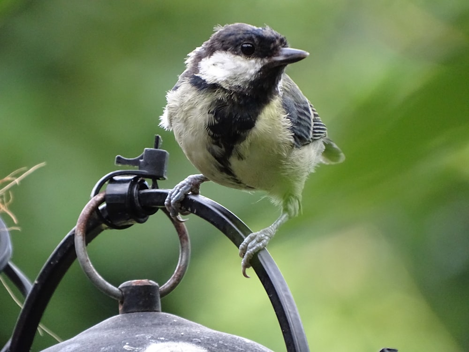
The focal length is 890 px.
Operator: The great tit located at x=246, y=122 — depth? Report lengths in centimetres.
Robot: ~33.2 centimetres
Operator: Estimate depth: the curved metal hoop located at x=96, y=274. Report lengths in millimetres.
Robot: ~273 millimetres
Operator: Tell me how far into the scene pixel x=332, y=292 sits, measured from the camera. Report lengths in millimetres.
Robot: ~397 millimetres
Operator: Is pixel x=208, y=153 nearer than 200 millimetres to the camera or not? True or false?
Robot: false
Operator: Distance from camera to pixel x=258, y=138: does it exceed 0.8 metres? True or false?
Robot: false
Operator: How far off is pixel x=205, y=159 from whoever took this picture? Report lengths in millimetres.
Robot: ~335 millimetres
